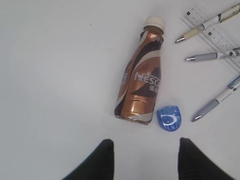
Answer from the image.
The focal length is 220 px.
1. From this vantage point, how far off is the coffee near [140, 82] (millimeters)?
Close to 307 millimeters.
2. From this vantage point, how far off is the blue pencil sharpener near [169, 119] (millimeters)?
Close to 347 millimeters.
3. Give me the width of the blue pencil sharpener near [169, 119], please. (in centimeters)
Around 3.8 centimeters, I'd say.
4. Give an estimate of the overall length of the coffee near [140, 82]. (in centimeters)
16.4 centimeters, roughly.
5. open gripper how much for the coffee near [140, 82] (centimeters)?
Somewhere near 5.2 centimeters.
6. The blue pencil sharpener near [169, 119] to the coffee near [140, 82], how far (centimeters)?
They're about 8.2 centimeters apart.
